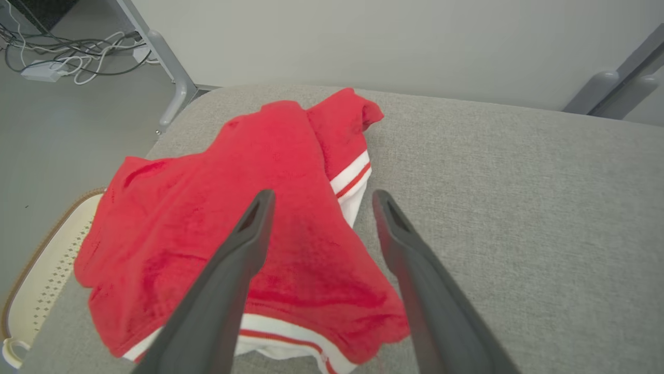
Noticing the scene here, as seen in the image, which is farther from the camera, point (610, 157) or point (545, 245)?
point (610, 157)

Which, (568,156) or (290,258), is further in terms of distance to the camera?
(568,156)

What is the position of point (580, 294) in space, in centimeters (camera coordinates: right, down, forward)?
(15.1, 7.0, 14.6)

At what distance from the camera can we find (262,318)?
0.423ft

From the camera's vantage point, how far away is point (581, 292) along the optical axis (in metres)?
0.146

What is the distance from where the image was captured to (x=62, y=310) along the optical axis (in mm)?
193

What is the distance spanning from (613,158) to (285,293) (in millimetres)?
267

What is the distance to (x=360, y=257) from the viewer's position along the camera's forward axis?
115 millimetres

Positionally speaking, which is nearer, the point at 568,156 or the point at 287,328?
the point at 287,328

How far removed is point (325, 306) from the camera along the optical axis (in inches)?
4.64

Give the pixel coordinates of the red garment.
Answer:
(207, 217)

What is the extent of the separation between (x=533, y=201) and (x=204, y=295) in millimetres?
213

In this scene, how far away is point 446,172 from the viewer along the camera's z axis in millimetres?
199

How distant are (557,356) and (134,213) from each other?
0.957 ft

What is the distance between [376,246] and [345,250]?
0.213 ft

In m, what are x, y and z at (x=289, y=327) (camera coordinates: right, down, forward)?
(-0.021, 0.073, 0.124)

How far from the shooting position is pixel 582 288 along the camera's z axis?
147 mm

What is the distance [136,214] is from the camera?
190 mm
